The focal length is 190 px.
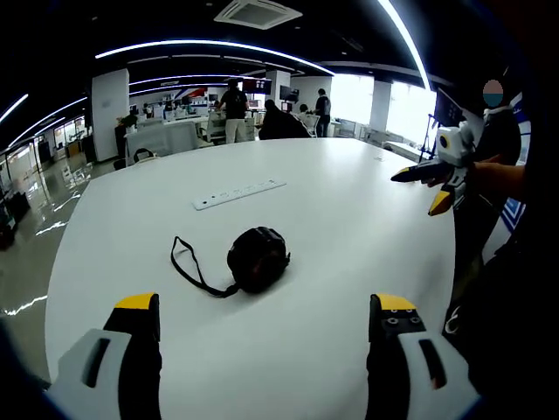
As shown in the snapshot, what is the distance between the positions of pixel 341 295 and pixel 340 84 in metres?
6.77

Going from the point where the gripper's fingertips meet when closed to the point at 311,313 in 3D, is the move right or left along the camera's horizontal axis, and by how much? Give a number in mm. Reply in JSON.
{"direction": "right", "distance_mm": 51}

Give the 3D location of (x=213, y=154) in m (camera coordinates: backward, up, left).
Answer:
(-0.845, 0.278, 0.293)

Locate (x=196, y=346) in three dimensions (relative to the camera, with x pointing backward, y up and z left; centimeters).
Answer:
(-17.2, -17.2, 9.7)

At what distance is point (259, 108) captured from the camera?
3.55 metres

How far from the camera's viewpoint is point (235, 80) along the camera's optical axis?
8.371ft

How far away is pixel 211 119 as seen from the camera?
108.38 inches

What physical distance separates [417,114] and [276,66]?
4.81 metres

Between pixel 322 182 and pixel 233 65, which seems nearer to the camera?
pixel 322 182

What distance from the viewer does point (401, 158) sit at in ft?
4.40

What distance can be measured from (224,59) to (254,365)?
6.41m

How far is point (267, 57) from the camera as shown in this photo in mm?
4300

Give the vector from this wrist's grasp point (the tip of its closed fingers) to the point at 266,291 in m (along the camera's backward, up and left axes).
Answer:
(-0.145, -0.064, 0.013)

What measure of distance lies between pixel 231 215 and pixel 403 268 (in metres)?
0.40

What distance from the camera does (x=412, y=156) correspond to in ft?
7.81

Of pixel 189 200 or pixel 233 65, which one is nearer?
pixel 189 200

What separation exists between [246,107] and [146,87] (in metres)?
4.66

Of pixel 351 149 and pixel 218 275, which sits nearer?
pixel 218 275

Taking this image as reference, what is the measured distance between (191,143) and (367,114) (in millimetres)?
5571

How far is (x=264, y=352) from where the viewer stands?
0.18 m

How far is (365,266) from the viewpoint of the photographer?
1.010 feet

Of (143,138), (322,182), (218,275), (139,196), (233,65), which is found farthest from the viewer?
(233,65)

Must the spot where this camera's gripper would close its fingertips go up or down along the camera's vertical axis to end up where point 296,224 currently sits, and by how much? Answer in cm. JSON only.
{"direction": "up", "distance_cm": 2.9}

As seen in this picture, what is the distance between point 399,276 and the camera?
0.930ft

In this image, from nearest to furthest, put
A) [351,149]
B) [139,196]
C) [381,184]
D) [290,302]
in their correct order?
1. [290,302]
2. [139,196]
3. [381,184]
4. [351,149]

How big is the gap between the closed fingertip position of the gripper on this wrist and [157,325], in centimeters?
8.0

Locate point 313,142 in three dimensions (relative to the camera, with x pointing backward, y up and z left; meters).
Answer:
(-1.285, 0.512, -0.297)
